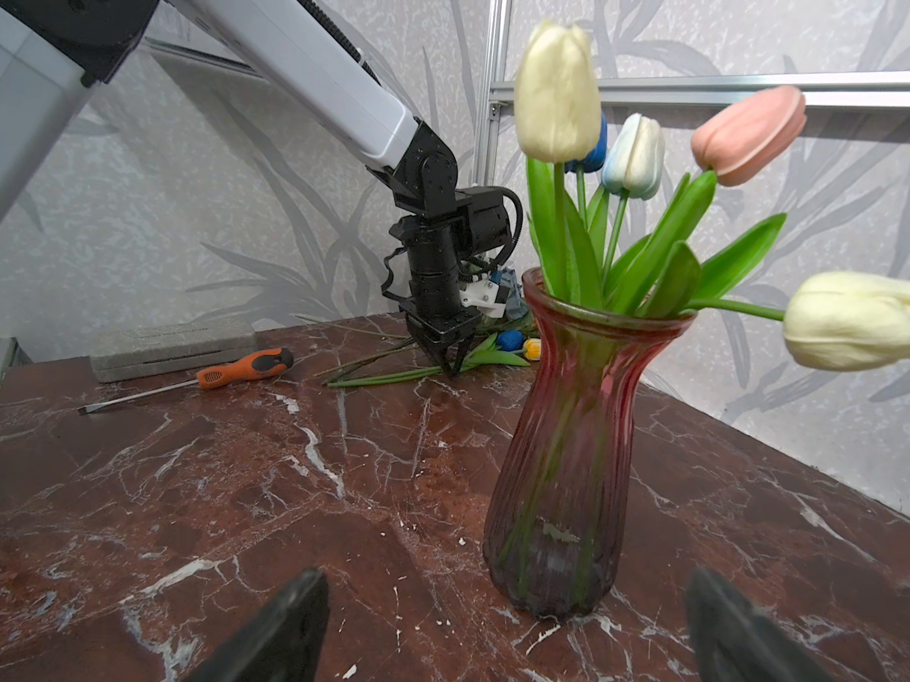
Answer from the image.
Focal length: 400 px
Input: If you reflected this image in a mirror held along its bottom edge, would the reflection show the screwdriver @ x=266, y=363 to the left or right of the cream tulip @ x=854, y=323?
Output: Left.
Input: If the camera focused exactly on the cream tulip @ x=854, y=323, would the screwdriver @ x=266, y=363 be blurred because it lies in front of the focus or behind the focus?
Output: Behind the focus.
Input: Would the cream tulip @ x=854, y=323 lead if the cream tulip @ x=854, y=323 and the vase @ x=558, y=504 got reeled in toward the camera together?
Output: Yes.
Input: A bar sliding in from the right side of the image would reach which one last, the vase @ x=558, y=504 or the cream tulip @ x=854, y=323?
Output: The vase.
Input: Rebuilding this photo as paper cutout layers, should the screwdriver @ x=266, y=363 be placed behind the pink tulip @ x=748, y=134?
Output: Yes.
